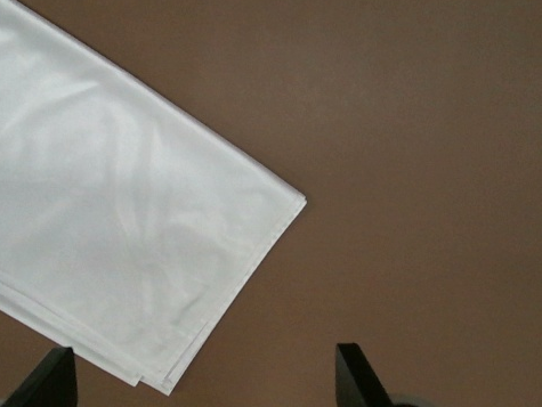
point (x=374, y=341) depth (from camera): 63.5 centimeters
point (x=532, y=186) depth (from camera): 61.9 centimeters
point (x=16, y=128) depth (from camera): 53.5 centimeters
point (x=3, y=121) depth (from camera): 53.2 centimeters
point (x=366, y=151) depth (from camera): 58.9 centimeters
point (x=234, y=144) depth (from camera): 57.0 centimeters
